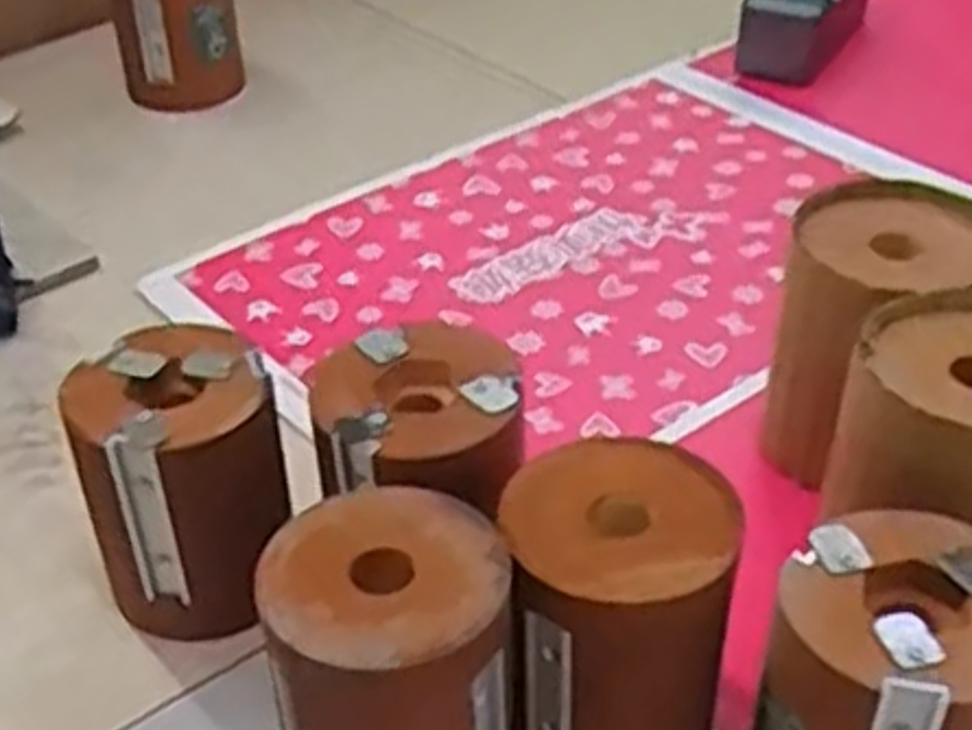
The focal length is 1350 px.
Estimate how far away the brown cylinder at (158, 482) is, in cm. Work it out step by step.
Endpoints: (172, 323), (172, 640)
Real span ≈ 12.4 cm
Span in pixels = 640 − 323 = 317 px
Depth = focal length × real span / span in pixels = 1350 × 12.4 / 317 = 52.8 cm
